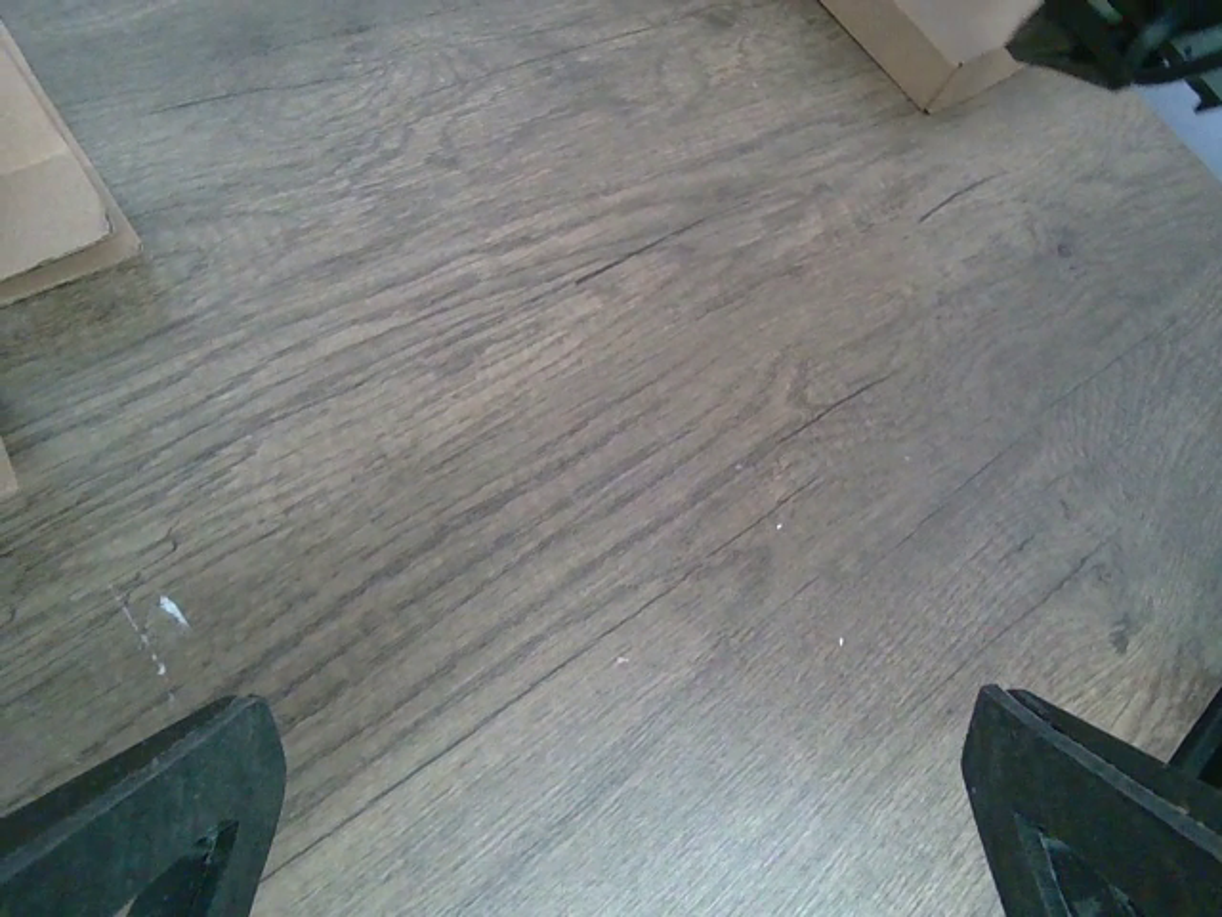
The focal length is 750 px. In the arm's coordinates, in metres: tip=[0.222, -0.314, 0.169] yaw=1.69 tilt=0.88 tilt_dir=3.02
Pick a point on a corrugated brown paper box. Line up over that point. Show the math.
Corrugated brown paper box: at (940, 48)
Spot straight below the gripper: (488, 773)
Offset right in the picture: about 0.208 m
Offset up in the picture: about 0.346 m
Picture right, in the arm's axes = (cos(yaw), sin(yaw)) = (cos(1.69), sin(1.69)) = (-0.119, 0.993)
Picture up, in the arm's axes = (-sin(yaw), cos(yaw)) = (-0.993, -0.119)
Move = offset right * picture right + offset up * picture up = 0.208 * (-0.119, 0.993) + 0.346 * (-0.993, -0.119) = (-0.368, 0.165) m
New position = tip + move = (0.222, -0.314) + (-0.368, 0.165) = (-0.146, -0.149) m
Distance to move = sqrt((-0.368)^2 + 0.165^2) = 0.403 m
Lined up before moving (within 0.02 m)? 0.403 >= 0.02, so no
